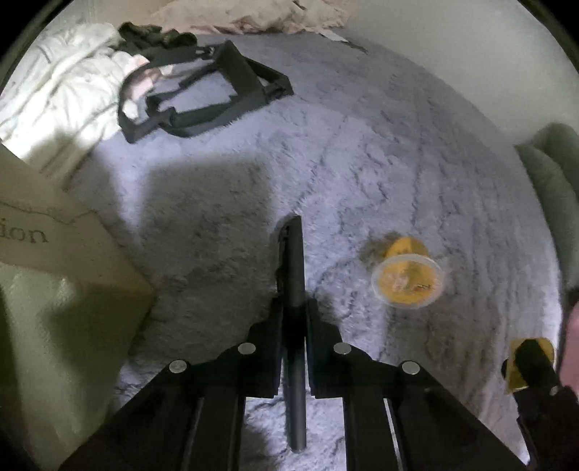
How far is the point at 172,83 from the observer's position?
18.1 cm

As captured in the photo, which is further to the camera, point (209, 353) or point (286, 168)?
point (286, 168)

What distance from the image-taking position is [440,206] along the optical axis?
0.614ft

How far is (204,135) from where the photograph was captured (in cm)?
16.0

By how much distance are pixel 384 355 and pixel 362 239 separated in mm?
80

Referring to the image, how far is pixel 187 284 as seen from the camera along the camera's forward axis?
11.5 cm

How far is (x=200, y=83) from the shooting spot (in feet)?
0.62

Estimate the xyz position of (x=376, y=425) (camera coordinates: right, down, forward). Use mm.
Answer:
(23, 49, 43)

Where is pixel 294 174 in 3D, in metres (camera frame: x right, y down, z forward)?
(0.001, -0.053, 0.159)

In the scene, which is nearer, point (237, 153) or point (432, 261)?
point (432, 261)

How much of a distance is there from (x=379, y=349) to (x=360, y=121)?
22.4 centimetres

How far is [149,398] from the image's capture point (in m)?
0.05

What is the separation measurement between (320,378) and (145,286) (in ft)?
0.33

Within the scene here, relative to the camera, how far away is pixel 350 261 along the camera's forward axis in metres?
0.14

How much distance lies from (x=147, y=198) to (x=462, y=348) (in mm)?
272

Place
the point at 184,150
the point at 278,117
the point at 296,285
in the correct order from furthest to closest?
1. the point at 278,117
2. the point at 184,150
3. the point at 296,285

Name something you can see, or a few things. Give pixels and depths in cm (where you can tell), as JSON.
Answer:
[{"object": "cardboard box", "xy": [54, 254]}, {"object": "long black pen", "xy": [295, 275], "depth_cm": 12.1}, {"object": "fluffy grey rug", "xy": [362, 163], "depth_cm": 18.1}, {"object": "yellow cup", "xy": [407, 281], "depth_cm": 13.0}, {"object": "green cushion", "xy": [554, 188]}, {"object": "black strap harness", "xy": [203, 94], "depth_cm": 18.1}]

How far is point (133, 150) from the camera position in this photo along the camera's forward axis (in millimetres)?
142
